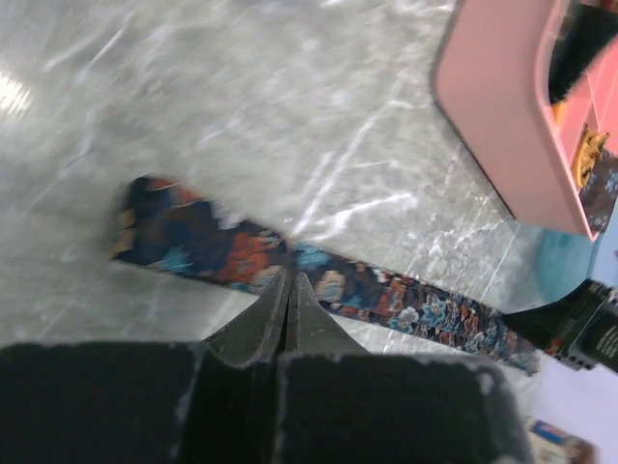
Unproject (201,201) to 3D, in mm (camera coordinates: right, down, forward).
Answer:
(-46, -14, 164)

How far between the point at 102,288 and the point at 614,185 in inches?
20.32

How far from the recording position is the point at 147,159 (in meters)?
0.168

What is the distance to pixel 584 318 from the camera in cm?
40.5

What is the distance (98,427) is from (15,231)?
146mm

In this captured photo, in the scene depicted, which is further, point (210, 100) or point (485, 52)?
point (485, 52)

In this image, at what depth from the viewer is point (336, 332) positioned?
0.287 feet

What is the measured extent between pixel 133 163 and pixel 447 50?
25.4 cm

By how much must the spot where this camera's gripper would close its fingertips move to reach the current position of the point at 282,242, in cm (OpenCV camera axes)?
(-0.8, -1.3, 5.9)

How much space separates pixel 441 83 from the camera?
0.966 ft

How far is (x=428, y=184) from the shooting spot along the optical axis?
0.326 metres

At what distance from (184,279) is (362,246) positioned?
137 mm

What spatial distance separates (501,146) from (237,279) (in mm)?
261

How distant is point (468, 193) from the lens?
0.381 meters

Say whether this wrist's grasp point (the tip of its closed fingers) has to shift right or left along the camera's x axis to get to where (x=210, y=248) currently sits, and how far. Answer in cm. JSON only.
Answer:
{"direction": "left", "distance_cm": 3.8}

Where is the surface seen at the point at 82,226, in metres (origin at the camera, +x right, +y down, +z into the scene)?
(-0.093, -0.003, 0.155)

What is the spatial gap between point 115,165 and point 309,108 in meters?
0.114

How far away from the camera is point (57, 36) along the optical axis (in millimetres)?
139

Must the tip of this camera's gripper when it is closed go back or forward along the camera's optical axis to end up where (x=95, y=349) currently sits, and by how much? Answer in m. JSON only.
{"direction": "back", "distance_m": 0.115}

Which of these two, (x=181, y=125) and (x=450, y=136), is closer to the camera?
(x=181, y=125)

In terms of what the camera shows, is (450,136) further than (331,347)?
Yes

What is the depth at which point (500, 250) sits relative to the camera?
18.33 inches

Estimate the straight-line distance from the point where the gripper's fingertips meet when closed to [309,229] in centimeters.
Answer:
9.5

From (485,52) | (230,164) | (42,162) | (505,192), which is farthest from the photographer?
(505,192)

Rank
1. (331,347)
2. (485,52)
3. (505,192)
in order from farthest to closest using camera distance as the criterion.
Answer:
(505,192), (485,52), (331,347)

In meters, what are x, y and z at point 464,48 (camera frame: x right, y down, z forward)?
(0.119, -0.140, 0.283)

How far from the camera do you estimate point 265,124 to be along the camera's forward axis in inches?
8.09
